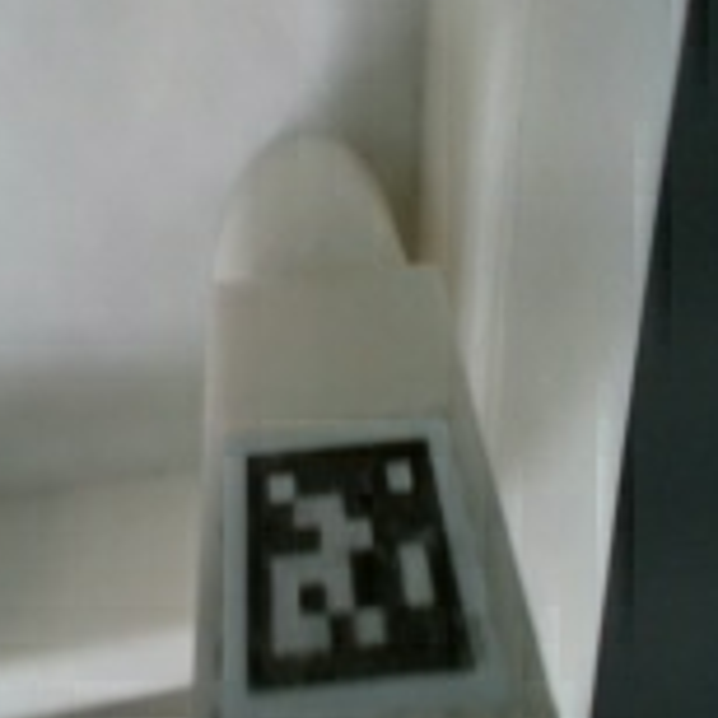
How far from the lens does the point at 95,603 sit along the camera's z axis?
0.12 metres

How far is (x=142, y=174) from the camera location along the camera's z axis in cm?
12.2

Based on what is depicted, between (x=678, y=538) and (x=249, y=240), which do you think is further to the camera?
(x=678, y=538)

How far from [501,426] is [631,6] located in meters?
0.04

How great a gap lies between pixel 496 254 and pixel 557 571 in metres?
0.04

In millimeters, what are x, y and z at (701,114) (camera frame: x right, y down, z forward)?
(61, -25, 138)

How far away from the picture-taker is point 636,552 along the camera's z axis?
0.538ft

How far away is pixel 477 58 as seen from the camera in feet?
0.34

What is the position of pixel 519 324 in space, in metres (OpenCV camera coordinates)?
(0.023, -0.003, 0.110)

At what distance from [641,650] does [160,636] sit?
0.367ft

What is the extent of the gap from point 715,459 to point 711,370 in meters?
0.01

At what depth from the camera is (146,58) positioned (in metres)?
0.12

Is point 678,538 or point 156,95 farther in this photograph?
point 678,538

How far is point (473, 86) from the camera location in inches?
4.11

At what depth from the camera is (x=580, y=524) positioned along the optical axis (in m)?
0.12

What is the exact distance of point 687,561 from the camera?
167mm

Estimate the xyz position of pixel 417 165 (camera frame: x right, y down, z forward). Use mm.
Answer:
(10, -19, 130)

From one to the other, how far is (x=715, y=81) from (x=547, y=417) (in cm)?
5.2

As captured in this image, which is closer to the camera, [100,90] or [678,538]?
[100,90]

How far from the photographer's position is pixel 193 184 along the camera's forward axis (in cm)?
12.4

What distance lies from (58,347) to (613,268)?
0.301 feet
